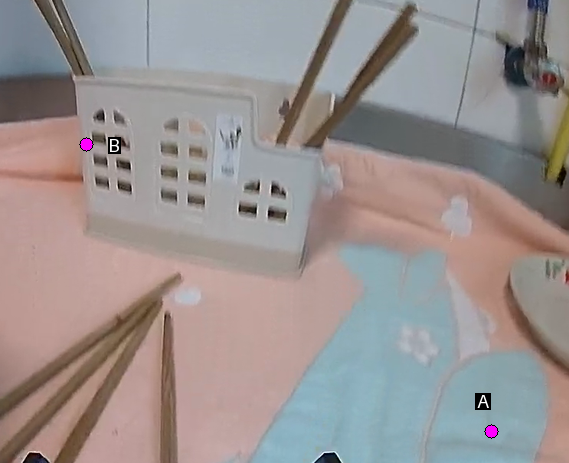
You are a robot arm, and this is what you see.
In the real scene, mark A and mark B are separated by 36 cm, point to point.
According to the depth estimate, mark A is 26 cm from the camera.
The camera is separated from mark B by 35 cm.
